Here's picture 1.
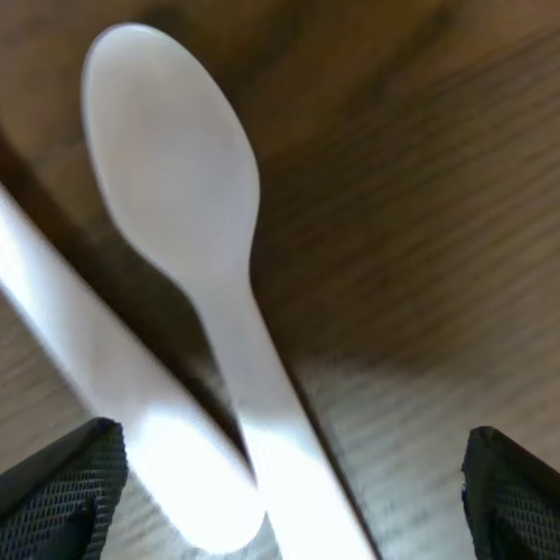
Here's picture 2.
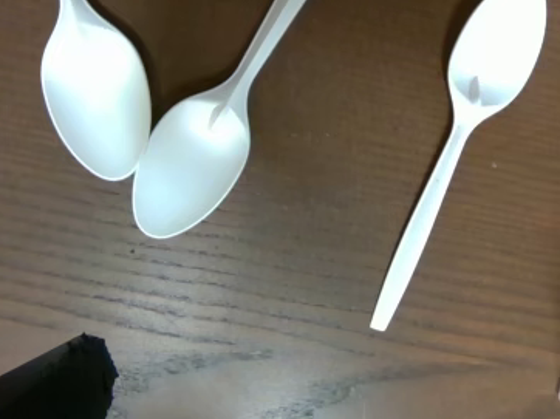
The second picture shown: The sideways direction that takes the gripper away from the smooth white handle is left.
